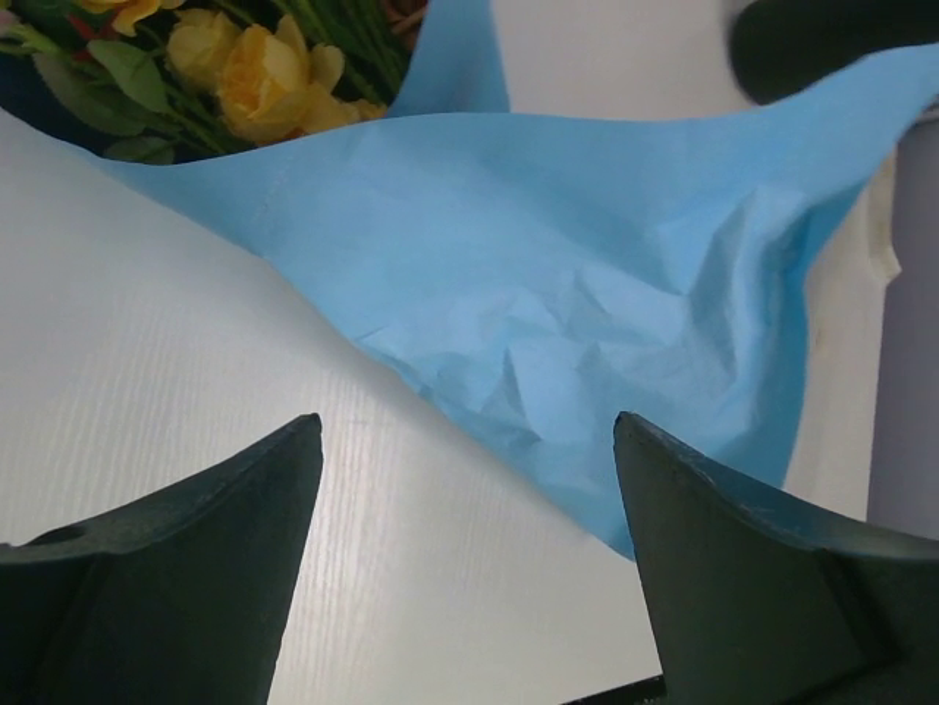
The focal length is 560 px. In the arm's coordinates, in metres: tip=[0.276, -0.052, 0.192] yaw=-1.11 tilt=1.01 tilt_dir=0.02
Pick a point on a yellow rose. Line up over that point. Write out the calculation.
Yellow rose: at (203, 35)
Spot straight below the gripper: (290, 386)
Error right in the image ~ -0.048 m
Error up in the image ~ 0.153 m
Image right, in the arm's axes = (cos(yaw), sin(yaw)) = (cos(-1.11), sin(-1.11)) = (0.445, -0.896)
Image up, in the arm's axes = (-sin(yaw), cos(yaw)) = (0.896, 0.445)
Move = error right * image right + error up * image up = -0.048 * (0.445, -0.896) + 0.153 * (0.896, 0.445) = (0.116, 0.111) m
Target = tip + move = (0.276, -0.052) + (0.116, 0.111) = (0.392, 0.059) m
Length of the move = sqrt(0.116**2 + 0.111**2) = 0.161 m
Already lined up (within 0.02 m)? 0.161 >= 0.02, so no
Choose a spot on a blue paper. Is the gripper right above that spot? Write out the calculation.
Blue paper: at (555, 275)
Spot straight below the gripper: (290, 386)
Error right in the image ~ 0.084 m
Error up in the image ~ 0.051 m
Image right, in the arm's axes = (cos(yaw), sin(yaw)) = (cos(-1.11), sin(-1.11)) = (0.445, -0.896)
Image up, in the arm's axes = (-sin(yaw), cos(yaw)) = (0.896, 0.445)
Move = error right * image right + error up * image up = 0.084 * (0.445, -0.896) + 0.051 * (0.896, 0.445) = (0.083, -0.053) m
Target = tip + move = (0.276, -0.052) + (0.083, -0.053) = (0.359, -0.105) m
Length of the move = sqrt(0.083**2 + (-0.053)**2) = 0.098 m
Lined up (within 0.02 m)? 0.098 >= 0.02, so no
